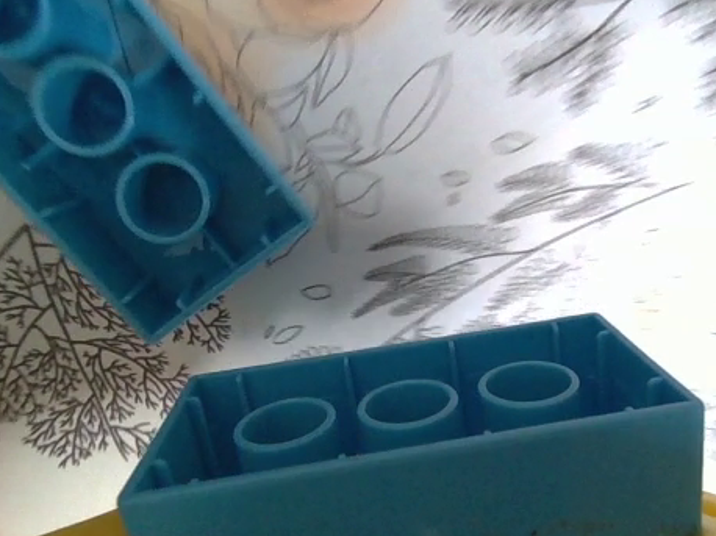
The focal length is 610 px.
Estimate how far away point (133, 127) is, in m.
0.086
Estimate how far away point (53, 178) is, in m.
0.091
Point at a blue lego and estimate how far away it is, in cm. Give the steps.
Location: (422, 478)
Opposite edges: (123, 525), (703, 426)
Span in the image = √((703 − 123)² + (525 − 426)²) = 588 px
Actual span ≈ 6.3 cm
Depth = focal length × actual span ÷ span in the image = 610 × 6.3 ÷ 588 = 6.5 cm
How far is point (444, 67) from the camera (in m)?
0.113
